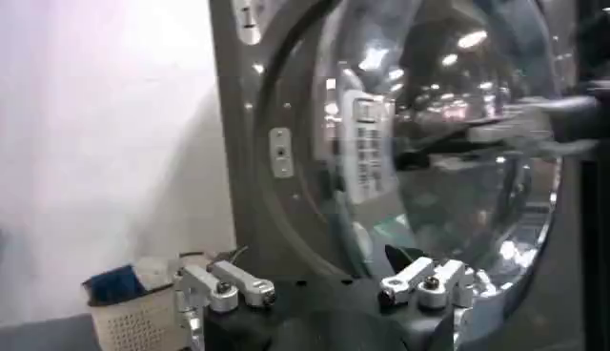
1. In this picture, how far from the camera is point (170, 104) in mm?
1336 mm
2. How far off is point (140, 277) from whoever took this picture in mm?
1136 mm
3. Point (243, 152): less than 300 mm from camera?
no
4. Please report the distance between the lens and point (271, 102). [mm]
529 mm
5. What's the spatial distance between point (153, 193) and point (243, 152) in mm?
965 mm
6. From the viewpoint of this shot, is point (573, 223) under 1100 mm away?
yes
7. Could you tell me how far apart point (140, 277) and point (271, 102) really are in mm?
950 mm
